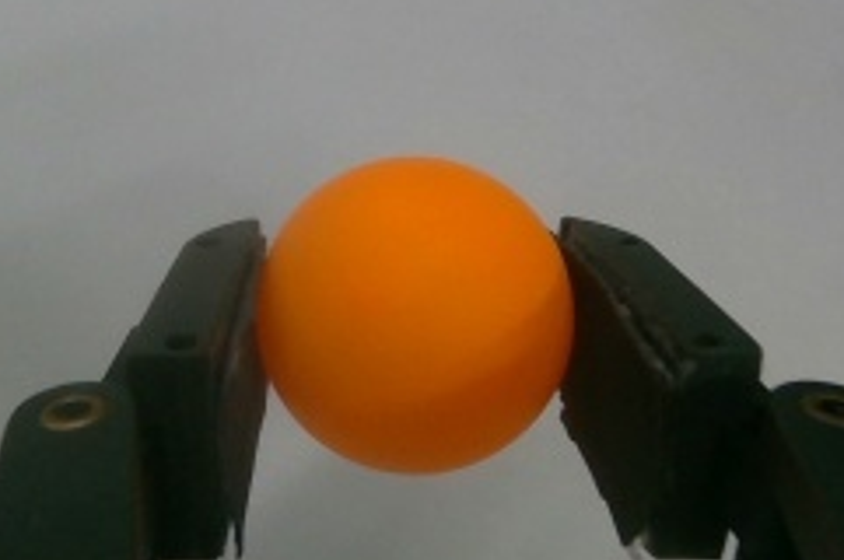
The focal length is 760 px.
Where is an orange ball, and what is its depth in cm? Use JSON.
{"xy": [414, 299], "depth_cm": 7.0}
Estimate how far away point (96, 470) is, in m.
0.061
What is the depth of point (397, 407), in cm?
7.4
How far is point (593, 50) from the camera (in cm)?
28.4
